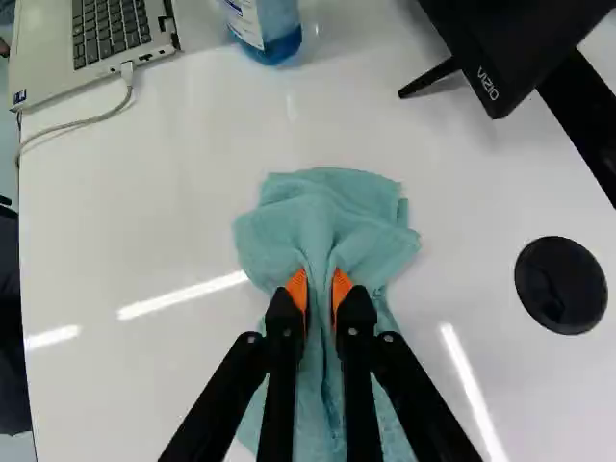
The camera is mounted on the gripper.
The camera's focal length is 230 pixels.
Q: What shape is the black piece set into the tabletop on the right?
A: Round
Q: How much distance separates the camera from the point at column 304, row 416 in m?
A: ~0.155 m.
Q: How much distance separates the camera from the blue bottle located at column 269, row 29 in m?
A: ~0.231 m.
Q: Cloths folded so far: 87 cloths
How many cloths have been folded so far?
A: 87 cloths
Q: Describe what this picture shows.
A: A black gripper with orange tips is at a crumpled teal cloth on a shiny white table, with part of a laptop, a bottle of blue liquid and a black VIZIO device around it.
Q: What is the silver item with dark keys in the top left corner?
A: It is a laptop.
